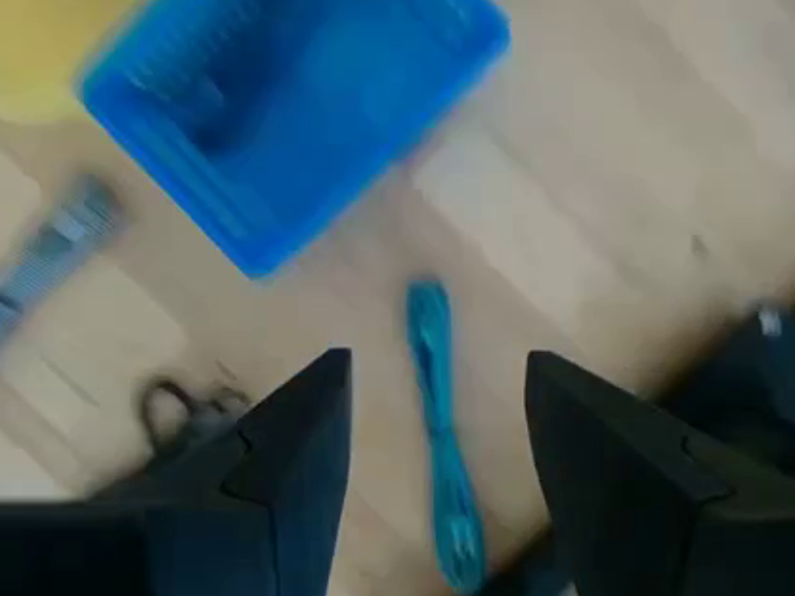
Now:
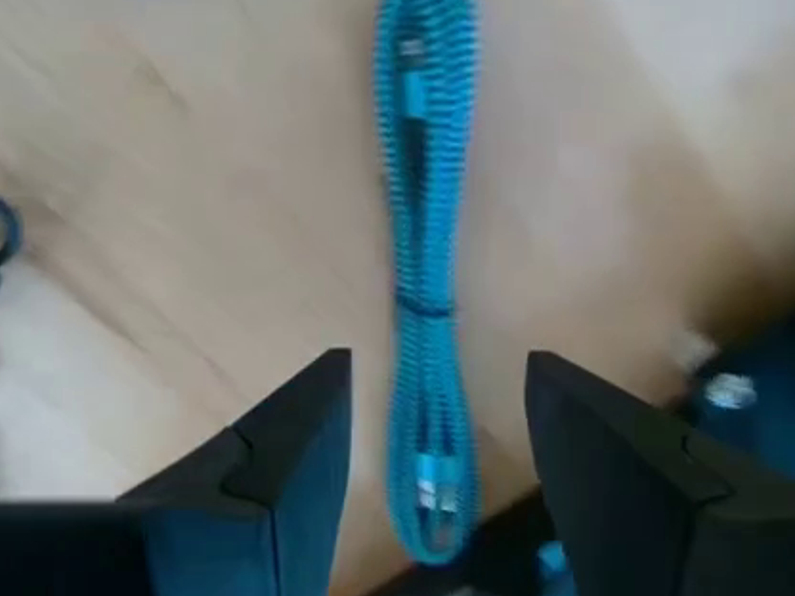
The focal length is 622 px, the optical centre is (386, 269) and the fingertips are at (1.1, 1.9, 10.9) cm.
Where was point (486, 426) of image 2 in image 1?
[486, 504]
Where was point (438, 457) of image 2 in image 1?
[460, 520]
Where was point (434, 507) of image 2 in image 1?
[462, 554]
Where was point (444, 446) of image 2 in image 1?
[462, 512]
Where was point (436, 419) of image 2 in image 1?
[455, 498]
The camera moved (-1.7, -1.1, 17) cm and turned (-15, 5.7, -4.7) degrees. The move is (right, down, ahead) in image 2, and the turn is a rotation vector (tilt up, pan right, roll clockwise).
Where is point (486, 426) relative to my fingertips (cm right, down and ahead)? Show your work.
Same point in image 1: (486, 504)
Lens distortion: small
Without the rotation = (486, 504) rotated by (15, -5.7, 4.7) degrees = (407, 334)
Parallax in y = 334 − 426 = -92 px
Pixels from centre = 334 − 269 = 65 px
Depth = (focal length × move down − pixels from centre × move ahead) / parallax = (622 × (-1.1) − 65 × 17) / (-92) = (-684.2 − 1105) / (-92) = -1789.2 / (-92) = 19.4 cm
Right of the camera = (x − centre x) × depth / focal length = (486 − 386) × 19.4 / 622 = 3.1 cm
Down from the camera = (y − centre y) × depth / focal length = (426 − 269) × 19.4 / 622 = 4.9 cm
Offset = (right, down, depth) − fingertips = (3.1, 4.9, 19.4) − (1.1, 1.9, 10.9) = (2.0, 3.0, 8.5) cm
If I closed now, would that point be between the fingertips? no
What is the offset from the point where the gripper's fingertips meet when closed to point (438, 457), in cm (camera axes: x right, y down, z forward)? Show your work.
Same point in image 1: (460, 520)
Lens distortion: small
Without the rotation = (460, 520) rotated by (15, -5.7, 4.7) degrees = (382, 347)
Parallax in y = 347 − 457 = -110 px
Pixels from centre = 347 − 269 = 78 px
Depth = (focal length × move down − pixels from centre × move ahead) / parallax = (622 × (-1.1) − 78 × 17) / (-110) = (-684.2 − 1326) / (-110) = -2010.2 / (-110) = 18.3 cm
Right of the camera = (x − centre x) × depth / focal length = (438 − 386) × 18.3 / 622 = 1.5 cm
Down from the camera = (y − centre y) × depth / focal length = (457 − 269) × 18.3 / 622 = 5.5 cm
Offset = (right, down, depth) − fingertips = (1.5, 5.5, 18.3) − (1.1, 1.9, 10.9) = (0.4, 3.6, 7.4) cm
If I closed now, would that point be between the fingertips? no
